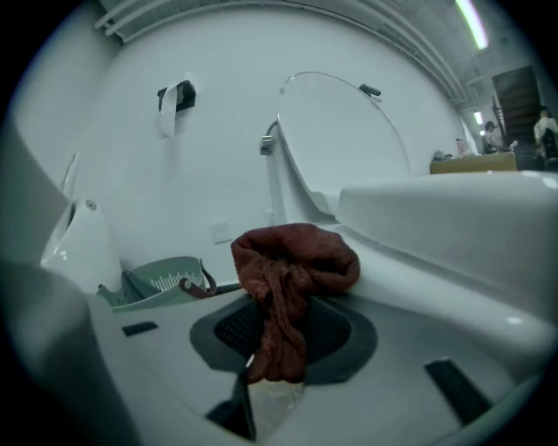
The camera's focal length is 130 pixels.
the rag at (292,260) distance from lens (millimeters):
90
point (263,171) distance from lens (millimeters):
568
point (283,207) distance from lens (millimeters):
232
point (194,188) distance from lens (millimeters):
521
